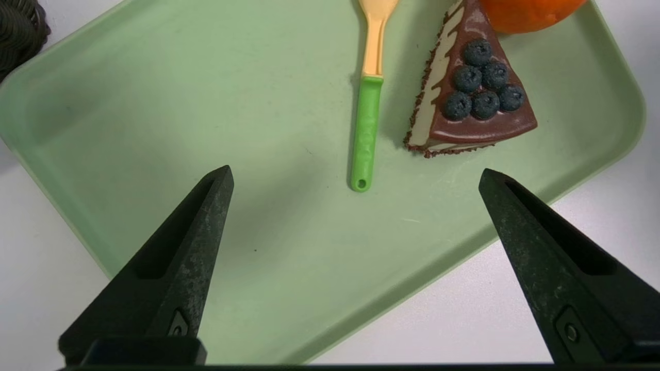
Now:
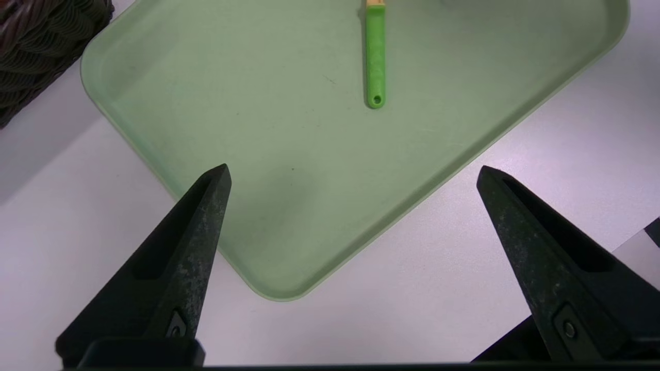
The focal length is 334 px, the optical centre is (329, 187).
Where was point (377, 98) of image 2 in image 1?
[362, 181]
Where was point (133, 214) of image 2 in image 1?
[51, 285]
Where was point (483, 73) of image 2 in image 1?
[483, 165]
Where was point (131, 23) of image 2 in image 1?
[69, 53]
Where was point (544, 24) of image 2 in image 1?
[555, 120]
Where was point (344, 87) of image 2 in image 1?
[325, 164]
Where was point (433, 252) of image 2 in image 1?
[404, 357]
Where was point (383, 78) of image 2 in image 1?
[372, 160]
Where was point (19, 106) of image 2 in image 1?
out of view
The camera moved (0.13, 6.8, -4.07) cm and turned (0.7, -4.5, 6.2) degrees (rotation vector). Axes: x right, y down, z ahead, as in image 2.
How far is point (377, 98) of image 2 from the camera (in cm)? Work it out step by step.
In image 1: (362, 181)
Lens distortion: small
Corrected for the turn = (362, 181) rotated by (-0.7, 4.5, -6.2) degrees = (388, 180)
Shift in y = 180 - 98 = 82 px
Pixels from centre = 180 - 187 = -7 px
Depth = (focal length * move down - pixels from centre * move ahead) / shift = (334 * 6.8 - (-7) * (-4.07)) / 82 = (2271.2 - 28.49) / 82 = 2242.71 / 82 = 27.4 cm
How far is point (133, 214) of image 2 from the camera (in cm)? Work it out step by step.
In image 1: (51, 285)
Lens distortion: small
Corrected for the turn = (51, 285) rotated by (-0.7, 4.5, -6.2) degrees = (103, 310)
Shift in y = 310 - 214 = 96 px
Pixels from centre = 310 - 187 = 123 px
Depth = (focal length * move down - pixels from centre * move ahead) / shift = (334 * 6.8 - 123 * (-4.07)) / 96 = (2271.2 - (-500.61)) / 96 = 2771.81 / 96 = 28.9 cm
